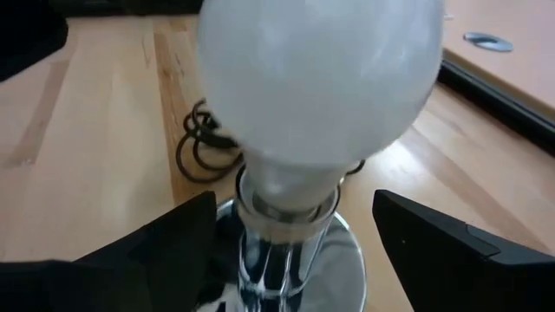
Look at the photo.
| fingertips to the bulb at column 321, row 66 | 6.4 cm. |
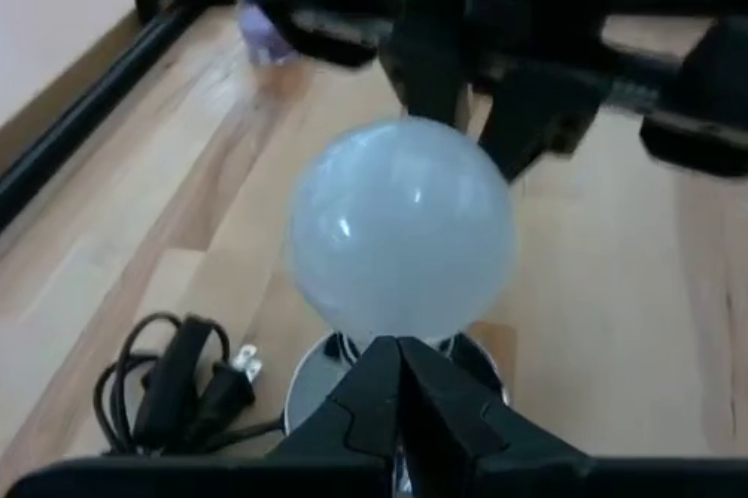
| fingertips to the bulb at column 400, row 248 | 2.7 cm. |
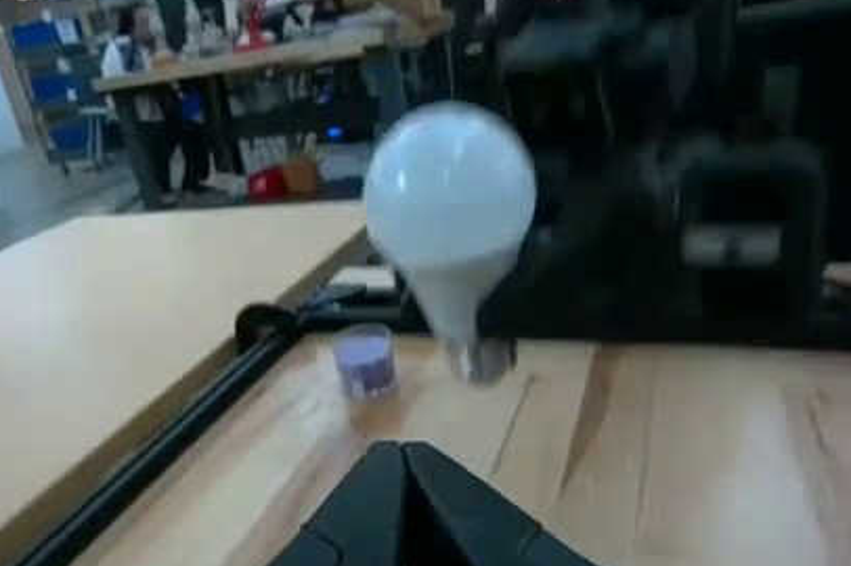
| fingertips to the bulb at column 451, row 187 | 12.7 cm. |
